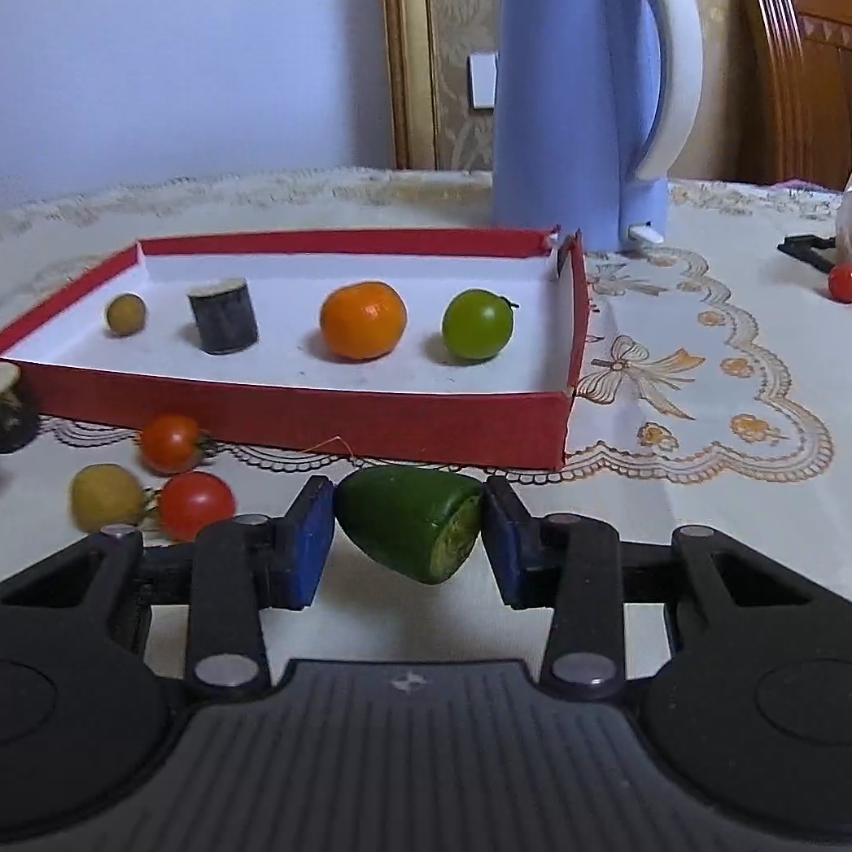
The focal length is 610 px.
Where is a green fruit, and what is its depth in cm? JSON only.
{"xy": [415, 521], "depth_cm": 11.9}
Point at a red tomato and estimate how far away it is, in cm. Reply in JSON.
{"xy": [194, 499], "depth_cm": 19.5}
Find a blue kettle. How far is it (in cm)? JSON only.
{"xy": [600, 32], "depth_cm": 37.1}
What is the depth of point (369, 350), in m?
0.30
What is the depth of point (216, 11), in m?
0.92
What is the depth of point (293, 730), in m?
0.05
